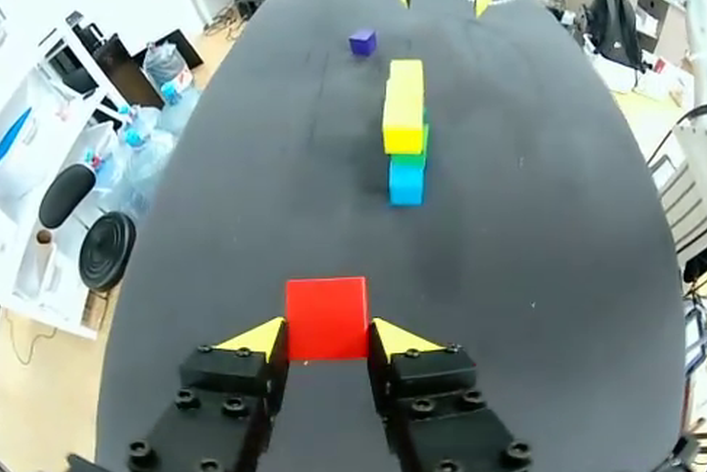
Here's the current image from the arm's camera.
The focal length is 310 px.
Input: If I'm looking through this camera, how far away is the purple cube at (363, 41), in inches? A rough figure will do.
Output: roughly 16 in
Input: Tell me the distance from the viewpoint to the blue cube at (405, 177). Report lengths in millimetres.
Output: roughly 268 mm
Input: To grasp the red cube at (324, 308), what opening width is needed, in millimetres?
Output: roughly 30 mm
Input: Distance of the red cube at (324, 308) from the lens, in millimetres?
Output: roughly 108 mm
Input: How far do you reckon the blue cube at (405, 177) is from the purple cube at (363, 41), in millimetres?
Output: roughly 260 mm
